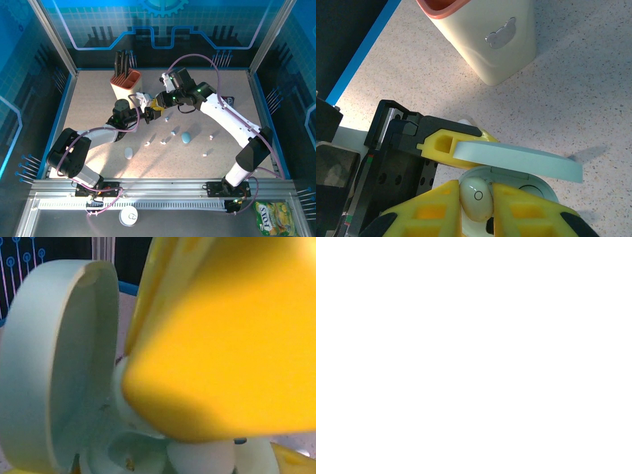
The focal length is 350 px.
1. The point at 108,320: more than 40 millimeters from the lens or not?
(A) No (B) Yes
(B) Yes
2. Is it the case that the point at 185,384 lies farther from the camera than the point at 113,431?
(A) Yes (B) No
(B) No
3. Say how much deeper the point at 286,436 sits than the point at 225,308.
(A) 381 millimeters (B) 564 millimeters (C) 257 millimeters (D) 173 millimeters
(A) 381 millimeters
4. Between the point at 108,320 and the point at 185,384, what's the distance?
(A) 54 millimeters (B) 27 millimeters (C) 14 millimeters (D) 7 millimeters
(A) 54 millimeters
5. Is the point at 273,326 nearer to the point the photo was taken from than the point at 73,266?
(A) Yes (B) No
(A) Yes
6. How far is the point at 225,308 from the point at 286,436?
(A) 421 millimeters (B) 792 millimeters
(A) 421 millimeters
